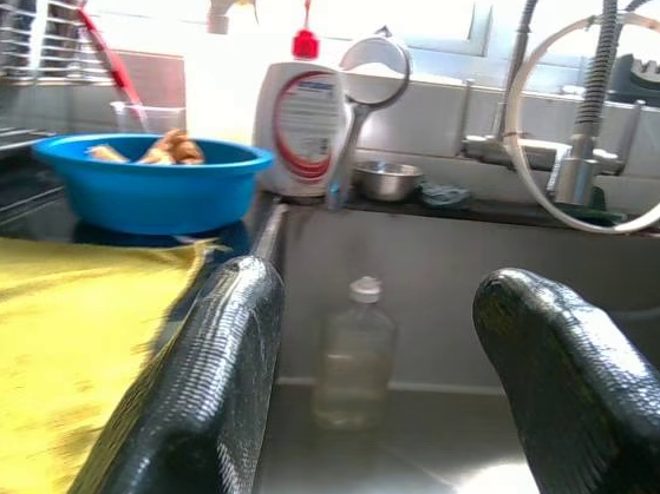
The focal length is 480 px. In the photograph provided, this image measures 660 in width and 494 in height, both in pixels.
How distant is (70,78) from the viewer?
430 mm

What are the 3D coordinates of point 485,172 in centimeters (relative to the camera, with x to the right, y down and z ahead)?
(17.8, -8.6, 53.9)

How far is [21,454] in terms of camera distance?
0.142m

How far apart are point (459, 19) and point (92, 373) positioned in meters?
0.585

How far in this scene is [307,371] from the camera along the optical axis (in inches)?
22.42

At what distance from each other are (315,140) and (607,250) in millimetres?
350

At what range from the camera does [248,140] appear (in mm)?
506

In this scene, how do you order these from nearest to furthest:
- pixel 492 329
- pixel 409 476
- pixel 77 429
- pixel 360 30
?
pixel 492 329 < pixel 77 429 < pixel 409 476 < pixel 360 30

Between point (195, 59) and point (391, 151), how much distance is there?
0.743ft

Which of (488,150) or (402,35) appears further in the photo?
(402,35)

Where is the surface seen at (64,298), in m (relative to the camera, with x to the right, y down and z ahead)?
(-0.131, 0.026, 0.240)

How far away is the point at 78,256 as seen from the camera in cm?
29.5

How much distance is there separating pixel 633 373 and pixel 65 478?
14.7 centimetres

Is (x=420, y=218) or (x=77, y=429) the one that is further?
(x=420, y=218)

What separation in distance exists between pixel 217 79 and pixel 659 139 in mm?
515

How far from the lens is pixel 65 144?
0.374 metres

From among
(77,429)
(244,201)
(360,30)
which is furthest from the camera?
(360,30)

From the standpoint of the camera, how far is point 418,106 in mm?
530

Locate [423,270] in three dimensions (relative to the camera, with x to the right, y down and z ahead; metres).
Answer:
(0.105, 0.025, 0.534)

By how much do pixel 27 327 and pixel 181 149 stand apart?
0.827 feet

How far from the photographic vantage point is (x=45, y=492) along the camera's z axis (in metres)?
0.131

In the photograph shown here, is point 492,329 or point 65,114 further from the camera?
point 65,114

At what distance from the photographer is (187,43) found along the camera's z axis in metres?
0.493
